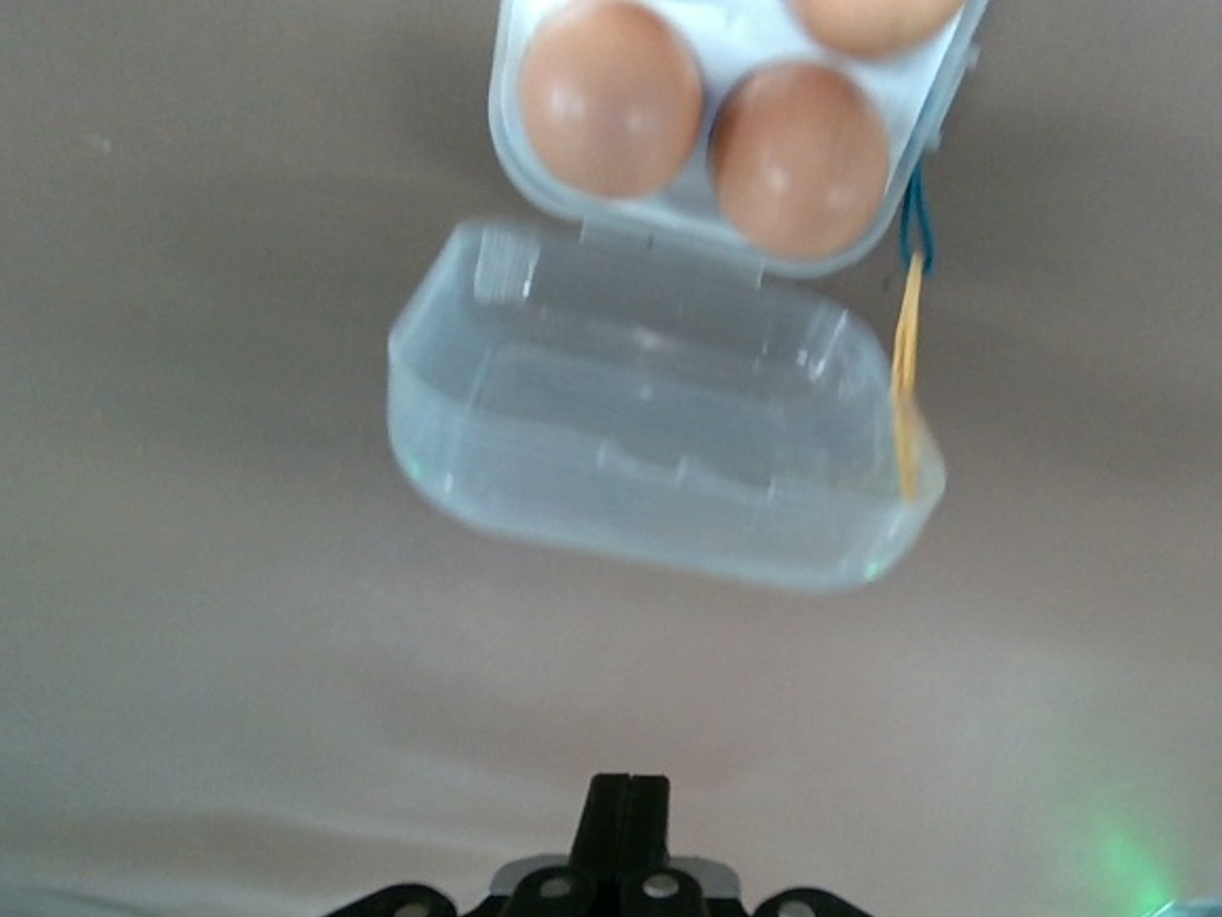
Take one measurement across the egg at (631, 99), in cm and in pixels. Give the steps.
Physical size: about 4.0 cm
Edge pixels: (519, 99), (702, 99)
Size in pixels = 702 - 519 = 183 px
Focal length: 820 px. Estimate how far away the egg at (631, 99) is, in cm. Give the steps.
Distance from the camera = focal length * physical size / size in pixels = 820 * 4.0 / 183 = 17.9 cm
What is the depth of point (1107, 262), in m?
0.247
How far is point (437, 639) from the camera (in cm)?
35.0
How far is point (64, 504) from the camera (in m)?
0.297
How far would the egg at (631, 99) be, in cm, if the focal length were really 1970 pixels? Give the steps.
Distance from the camera = focal length * physical size / size in pixels = 1970 * 4.0 / 183 = 43.1 cm
